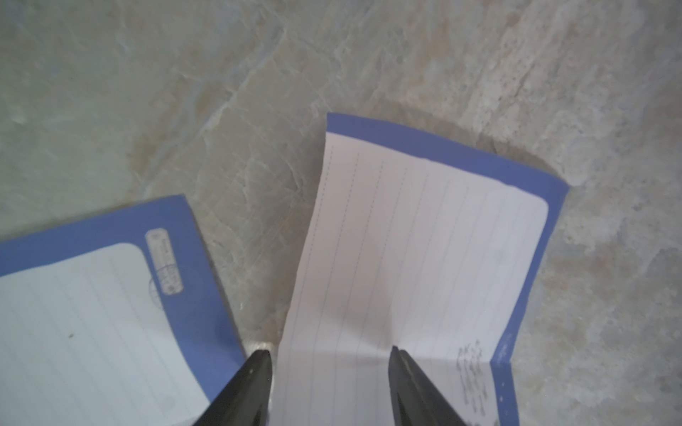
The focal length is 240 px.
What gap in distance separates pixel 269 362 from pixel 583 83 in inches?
6.27

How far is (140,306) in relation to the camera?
0.087 meters

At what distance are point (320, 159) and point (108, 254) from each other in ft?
0.258

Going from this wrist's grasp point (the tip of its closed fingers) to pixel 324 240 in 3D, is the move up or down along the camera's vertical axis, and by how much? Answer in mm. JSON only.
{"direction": "up", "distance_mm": 44}

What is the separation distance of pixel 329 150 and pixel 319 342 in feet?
0.247

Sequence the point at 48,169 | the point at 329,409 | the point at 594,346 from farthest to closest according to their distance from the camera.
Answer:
1. the point at 594,346
2. the point at 329,409
3. the point at 48,169

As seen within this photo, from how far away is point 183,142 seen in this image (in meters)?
0.079

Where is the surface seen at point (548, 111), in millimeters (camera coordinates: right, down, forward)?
(86, -42, 94)

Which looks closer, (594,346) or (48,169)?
(48,169)

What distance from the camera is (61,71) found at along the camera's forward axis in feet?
0.230

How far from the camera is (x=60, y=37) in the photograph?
69mm

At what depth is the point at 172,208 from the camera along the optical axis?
0.269 ft

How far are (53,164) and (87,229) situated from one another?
0.021m

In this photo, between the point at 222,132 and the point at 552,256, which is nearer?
the point at 222,132

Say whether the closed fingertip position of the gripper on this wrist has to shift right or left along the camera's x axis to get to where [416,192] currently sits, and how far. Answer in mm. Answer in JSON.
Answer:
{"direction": "right", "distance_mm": 33}

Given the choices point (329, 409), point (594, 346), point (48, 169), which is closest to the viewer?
point (48, 169)

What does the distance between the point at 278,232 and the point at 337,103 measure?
48mm

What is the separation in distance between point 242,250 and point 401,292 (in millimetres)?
68

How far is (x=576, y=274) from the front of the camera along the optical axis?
0.374 ft

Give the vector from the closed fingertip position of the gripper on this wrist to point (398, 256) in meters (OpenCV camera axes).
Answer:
(0.028, -0.037, 0.005)

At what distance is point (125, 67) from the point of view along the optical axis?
0.072 metres

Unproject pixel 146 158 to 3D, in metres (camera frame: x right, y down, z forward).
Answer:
(-0.060, -0.020, 0.078)

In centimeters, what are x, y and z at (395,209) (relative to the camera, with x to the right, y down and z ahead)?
(2.6, -0.5, 9.5)

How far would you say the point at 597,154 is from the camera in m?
0.101

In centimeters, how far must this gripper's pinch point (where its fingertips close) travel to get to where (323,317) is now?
1.5

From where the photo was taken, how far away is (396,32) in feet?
0.265

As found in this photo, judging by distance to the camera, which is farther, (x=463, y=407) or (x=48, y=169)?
(x=463, y=407)
